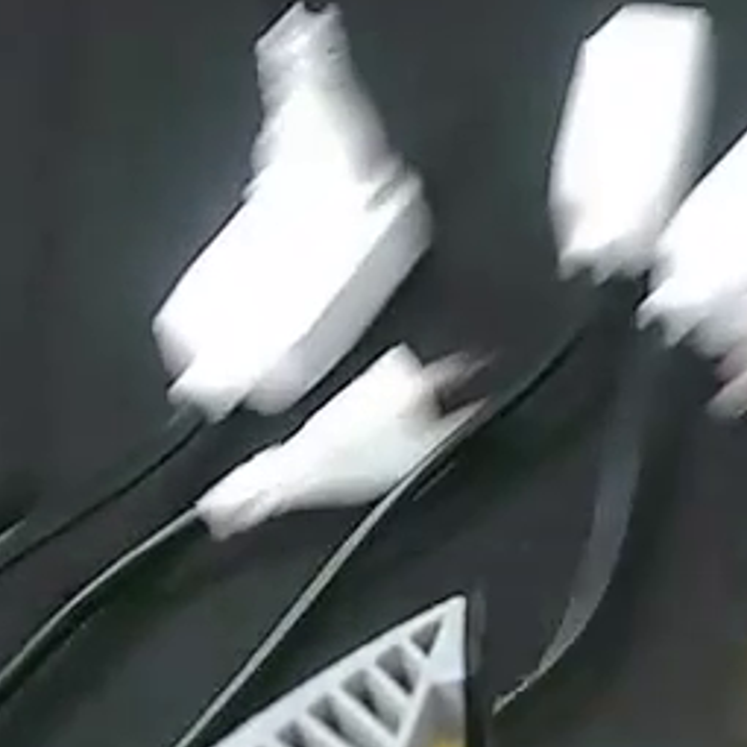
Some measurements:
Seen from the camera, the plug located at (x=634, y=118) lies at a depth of 27 cm.
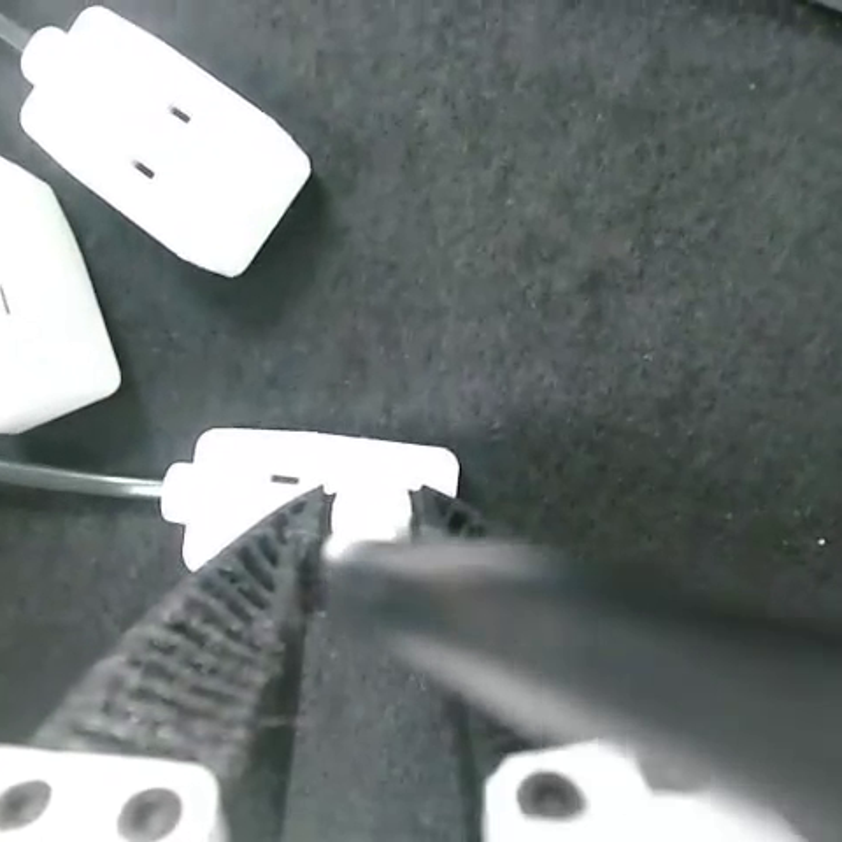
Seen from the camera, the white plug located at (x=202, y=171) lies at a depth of 15 cm.
